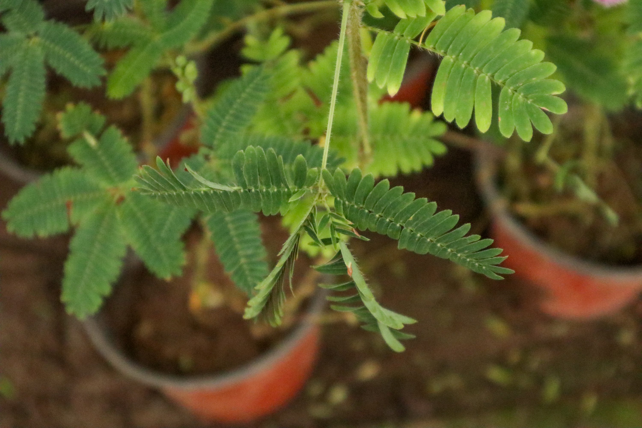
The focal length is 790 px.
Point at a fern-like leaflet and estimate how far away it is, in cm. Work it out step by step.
Pixel: (476, 71)
Edge pixels: (373, 29), (566, 108)
Span in pixels = √((566 − 373)² + (108 − 29)²) = 209 px
True span ≈ 5.6 cm
Depth = focal length × true span ÷ span in pixels = 790 × 5.6 ÷ 209 = 21.2 cm
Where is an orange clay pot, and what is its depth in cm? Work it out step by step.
Pixel: (233, 385)
Edge pixels: (102, 356), (310, 371)
Span in pixels = √((310 − 102)² + (371 − 356)²) = 209 px
True span ≈ 9.0 cm
Depth = focal length × true span ÷ span in pixels = 790 × 9.0 ÷ 209 = 34.0 cm
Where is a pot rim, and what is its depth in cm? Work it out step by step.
Pixel: (200, 381)
Edge pixels: (109, 362), (317, 325)
Span in pixels = √((317 − 109)² + (362 − 325)²) = 211 px
True span ≈ 8.8 cm
Depth = focal length × true span ÷ span in pixels = 790 × 8.8 ÷ 211 = 32.9 cm
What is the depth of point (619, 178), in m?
0.349
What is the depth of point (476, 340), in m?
0.399
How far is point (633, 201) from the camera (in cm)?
34.8
